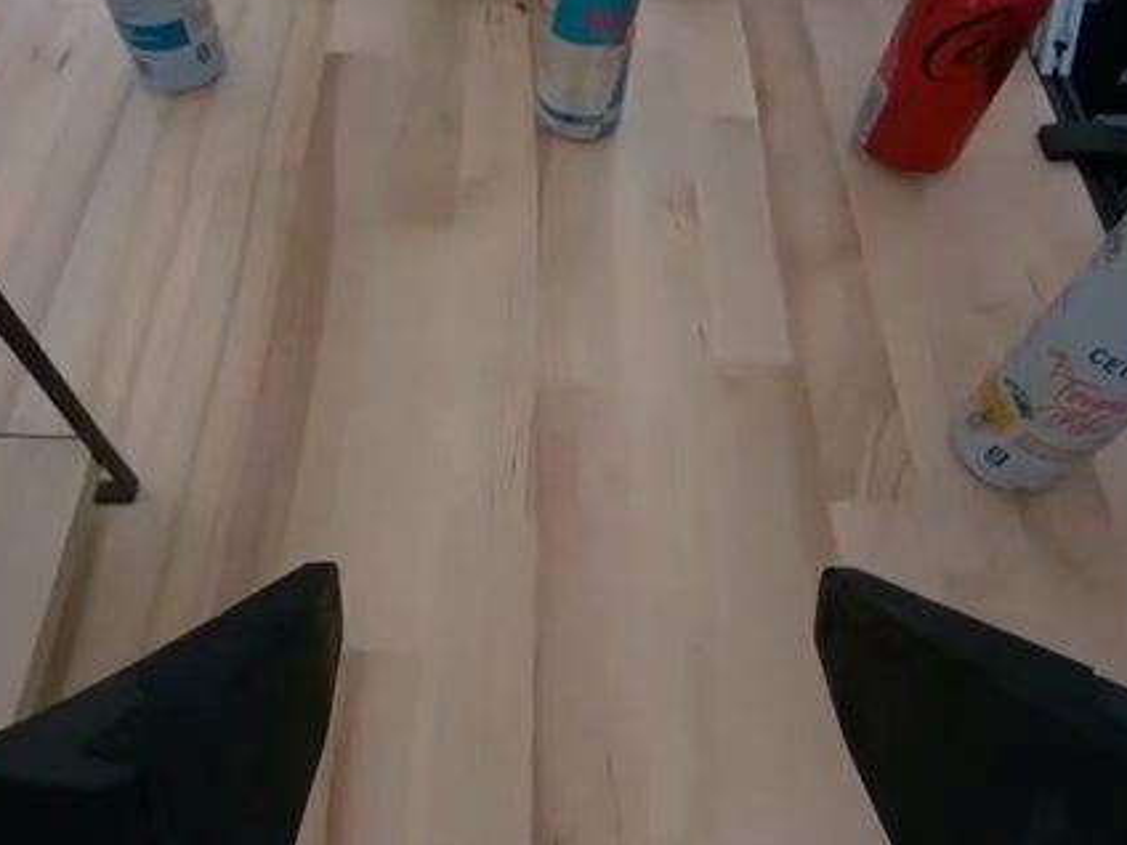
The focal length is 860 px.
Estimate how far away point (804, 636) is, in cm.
37.8
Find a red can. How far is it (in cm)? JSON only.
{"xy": [971, 19], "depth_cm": 43.8}
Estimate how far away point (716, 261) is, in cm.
48.2
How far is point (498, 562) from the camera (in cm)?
38.8
